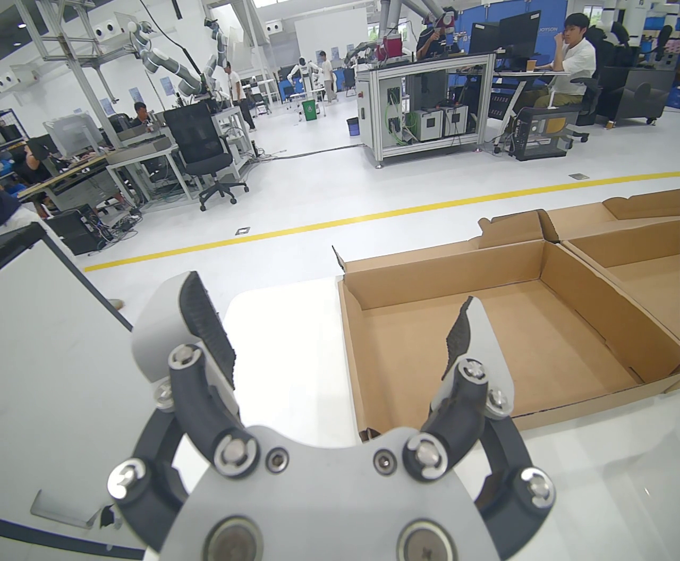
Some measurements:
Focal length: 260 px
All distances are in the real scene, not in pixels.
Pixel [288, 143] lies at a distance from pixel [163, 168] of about 6.7 ft.
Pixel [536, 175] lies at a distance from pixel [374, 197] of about 4.8 ft.
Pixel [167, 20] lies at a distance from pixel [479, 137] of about 16.0 ft.
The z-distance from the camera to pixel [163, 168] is 11.7 ft.
